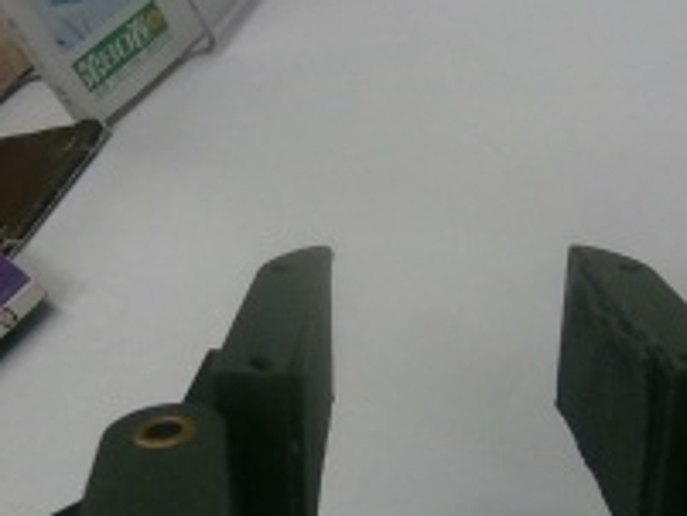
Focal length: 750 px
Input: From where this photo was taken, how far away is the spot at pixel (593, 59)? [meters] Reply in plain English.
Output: From the lens, the spot at pixel (593, 59) is about 0.225 m away.
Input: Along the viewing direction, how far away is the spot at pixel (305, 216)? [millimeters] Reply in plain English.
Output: Relative to the camera, the spot at pixel (305, 216) sits at a depth of 229 mm.
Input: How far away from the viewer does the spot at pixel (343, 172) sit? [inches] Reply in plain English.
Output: Measured from the camera, the spot at pixel (343, 172) is 9.3 in away.
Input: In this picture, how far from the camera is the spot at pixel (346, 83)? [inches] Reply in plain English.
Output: The spot at pixel (346, 83) lies at roughly 10.7 in from the camera.
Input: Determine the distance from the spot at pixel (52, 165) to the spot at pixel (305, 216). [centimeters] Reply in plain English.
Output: The distance from the spot at pixel (52, 165) to the spot at pixel (305, 216) is 13.6 cm.
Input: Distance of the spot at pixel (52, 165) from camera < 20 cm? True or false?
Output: false
